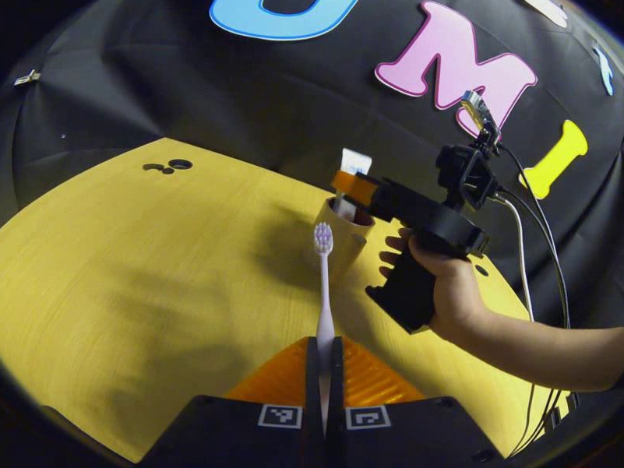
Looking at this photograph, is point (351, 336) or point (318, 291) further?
point (318, 291)

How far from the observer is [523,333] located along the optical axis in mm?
143

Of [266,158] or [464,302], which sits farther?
[266,158]

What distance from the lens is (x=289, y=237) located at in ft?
1.314

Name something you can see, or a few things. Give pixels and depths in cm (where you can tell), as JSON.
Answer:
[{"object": "white toothpaste tube", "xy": [355, 160]}, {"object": "bare forearm", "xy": [546, 342]}, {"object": "beige cup", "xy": [343, 245], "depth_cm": 29.5}, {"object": "yellow desktop", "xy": [141, 280], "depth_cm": 22.1}, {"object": "white toothbrush", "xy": [324, 289], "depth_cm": 15.7}]

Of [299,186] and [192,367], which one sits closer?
[192,367]

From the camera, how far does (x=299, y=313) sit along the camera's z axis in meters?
0.276

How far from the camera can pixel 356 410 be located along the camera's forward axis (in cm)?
6.3

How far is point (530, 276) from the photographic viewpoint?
2.262 feet

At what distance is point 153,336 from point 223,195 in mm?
311

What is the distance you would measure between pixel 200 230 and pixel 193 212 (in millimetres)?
50

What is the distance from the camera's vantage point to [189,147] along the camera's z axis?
0.551m

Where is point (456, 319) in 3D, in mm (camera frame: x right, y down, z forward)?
(122, 84, 175)

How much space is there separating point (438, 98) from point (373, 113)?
0.148 m

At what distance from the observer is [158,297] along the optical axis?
0.710 feet

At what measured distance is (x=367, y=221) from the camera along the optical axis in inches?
13.50

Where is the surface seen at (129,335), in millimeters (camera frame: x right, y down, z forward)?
(-169, 105, 165)

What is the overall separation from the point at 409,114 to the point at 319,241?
0.439 meters
